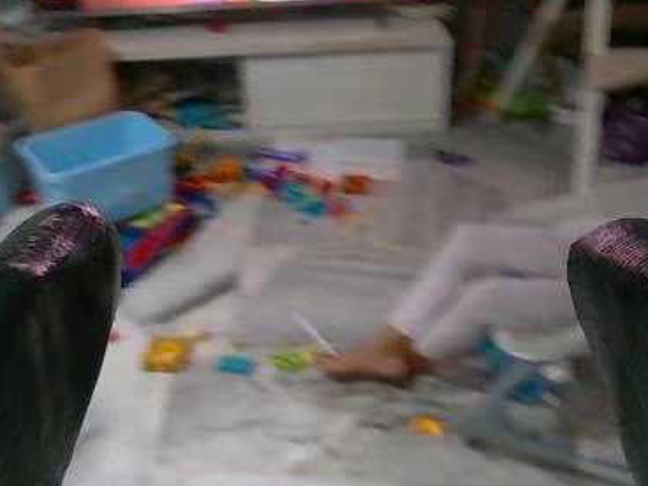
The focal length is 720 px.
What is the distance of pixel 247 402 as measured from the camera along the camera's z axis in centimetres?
119.1

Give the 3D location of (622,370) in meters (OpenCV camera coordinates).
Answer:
(0.038, 0.016, 0.093)

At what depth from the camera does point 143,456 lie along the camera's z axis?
3.617ft

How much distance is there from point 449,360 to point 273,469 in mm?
315

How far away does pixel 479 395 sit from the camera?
1.19 m

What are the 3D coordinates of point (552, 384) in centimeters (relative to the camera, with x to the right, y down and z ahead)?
(36.4, 22.6, 117.7)

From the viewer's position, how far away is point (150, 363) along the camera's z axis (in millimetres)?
1261

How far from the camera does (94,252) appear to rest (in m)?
0.09

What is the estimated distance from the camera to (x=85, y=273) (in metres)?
0.09

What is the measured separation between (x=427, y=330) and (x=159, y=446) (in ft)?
1.49

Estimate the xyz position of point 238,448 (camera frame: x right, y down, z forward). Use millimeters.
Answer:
(-133, 315, 1114)

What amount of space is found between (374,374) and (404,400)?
6.8 centimetres

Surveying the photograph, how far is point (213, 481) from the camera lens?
1064 mm

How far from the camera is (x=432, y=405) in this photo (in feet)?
3.86

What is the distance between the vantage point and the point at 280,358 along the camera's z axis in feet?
4.19

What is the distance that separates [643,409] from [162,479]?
1072mm

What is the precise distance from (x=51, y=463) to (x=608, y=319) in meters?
0.07

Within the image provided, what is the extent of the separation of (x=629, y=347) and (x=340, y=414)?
1.10 meters
